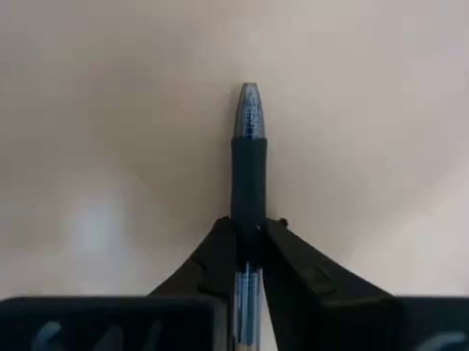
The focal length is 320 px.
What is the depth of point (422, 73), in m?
0.100
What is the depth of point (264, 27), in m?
0.084
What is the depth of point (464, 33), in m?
0.099
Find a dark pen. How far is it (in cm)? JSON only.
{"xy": [249, 136], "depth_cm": 9.2}
